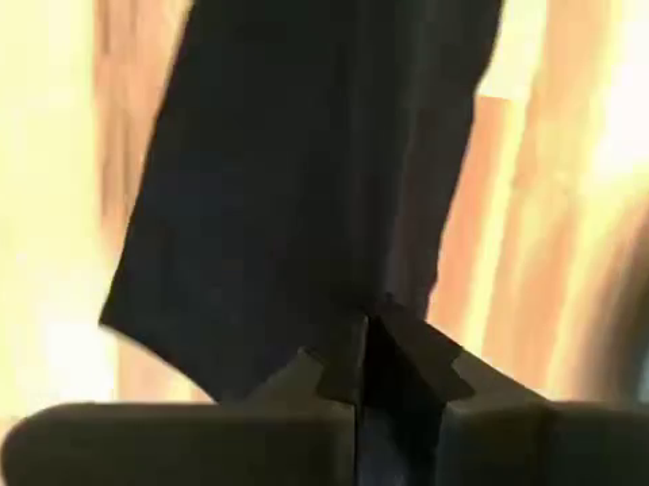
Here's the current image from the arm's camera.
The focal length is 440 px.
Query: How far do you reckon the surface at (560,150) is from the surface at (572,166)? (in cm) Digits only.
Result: 1.0
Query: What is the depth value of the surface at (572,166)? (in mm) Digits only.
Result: 196
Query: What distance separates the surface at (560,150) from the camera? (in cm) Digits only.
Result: 19.2
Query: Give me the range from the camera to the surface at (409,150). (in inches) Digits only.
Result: 6.8
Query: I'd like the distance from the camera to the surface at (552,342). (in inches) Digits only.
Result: 8.5
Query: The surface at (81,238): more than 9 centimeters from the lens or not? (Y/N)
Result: Y.
